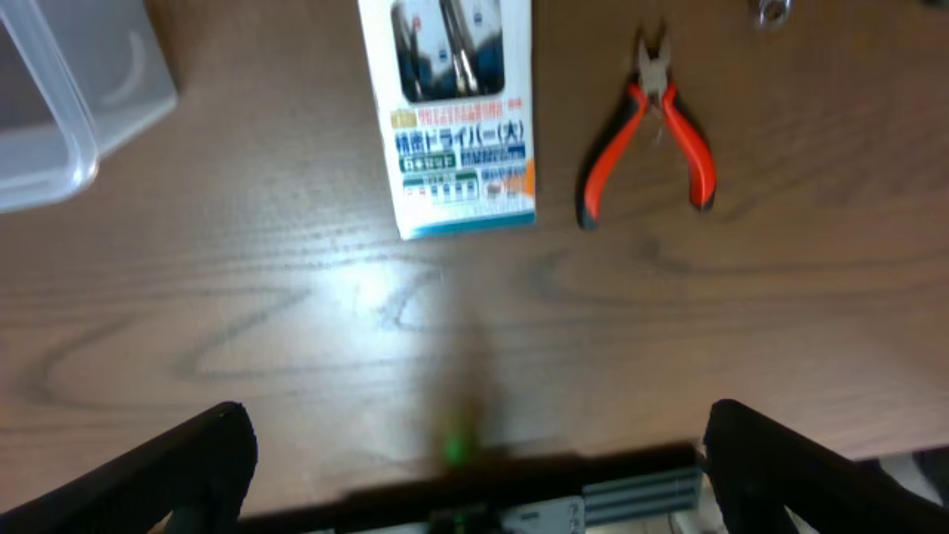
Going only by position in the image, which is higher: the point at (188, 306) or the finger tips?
the point at (188, 306)
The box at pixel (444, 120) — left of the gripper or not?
yes
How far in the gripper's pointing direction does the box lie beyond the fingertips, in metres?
0.169m
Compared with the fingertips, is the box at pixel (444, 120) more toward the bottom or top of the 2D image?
top
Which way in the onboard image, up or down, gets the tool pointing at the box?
up
